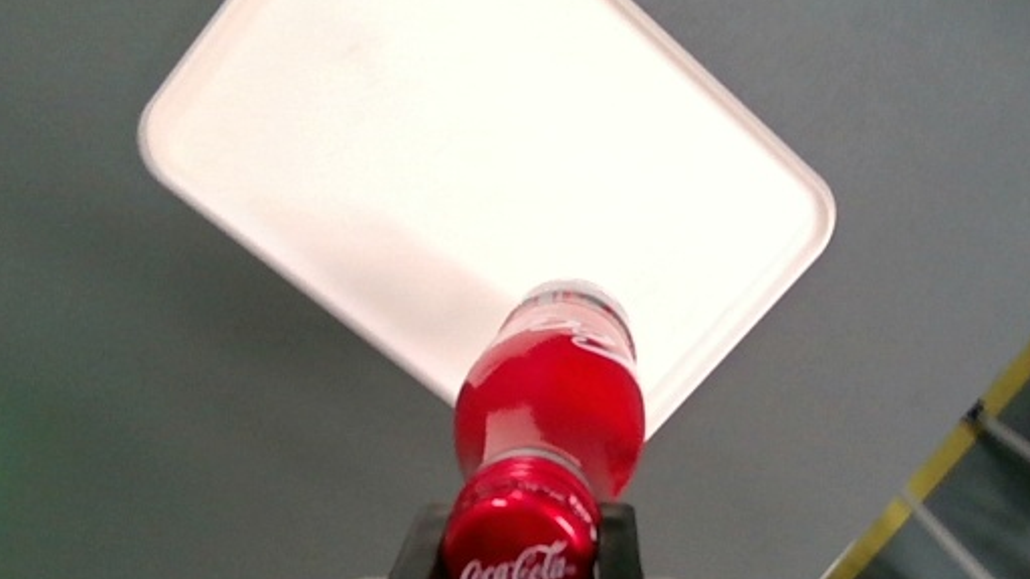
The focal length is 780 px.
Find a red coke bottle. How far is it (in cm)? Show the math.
Position in the image: (549, 418)
Edges: (454, 424), (624, 487)
Span in the image = √((624 − 454)² + (487 − 424)²) = 181 px
Actual span ≈ 4.5 cm
Depth = focal length × actual span / span in the image = 780 × 4.5 / 181 = 19.4 cm
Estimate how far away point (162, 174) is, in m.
0.462
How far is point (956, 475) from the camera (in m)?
1.485
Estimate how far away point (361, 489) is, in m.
0.521
